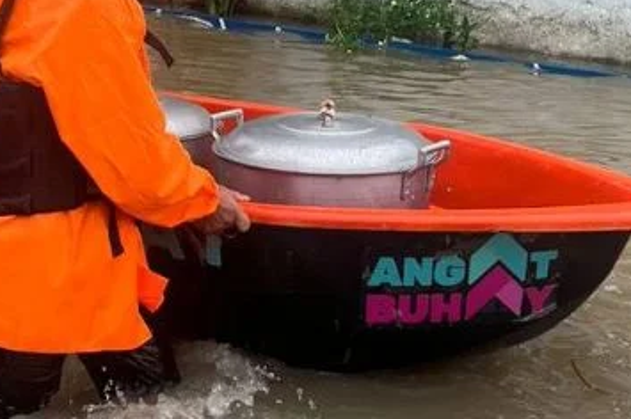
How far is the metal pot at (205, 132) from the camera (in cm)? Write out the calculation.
Edges: (165, 117), (244, 117)
True size ≈ 23.7 cm
Size in pixels = 244 - 165 = 79 px
Focal length ≈ 1310 px
Distance = focal length * true size / size in pixels = 1310 * 23.7 / 79 = 393.0 cm
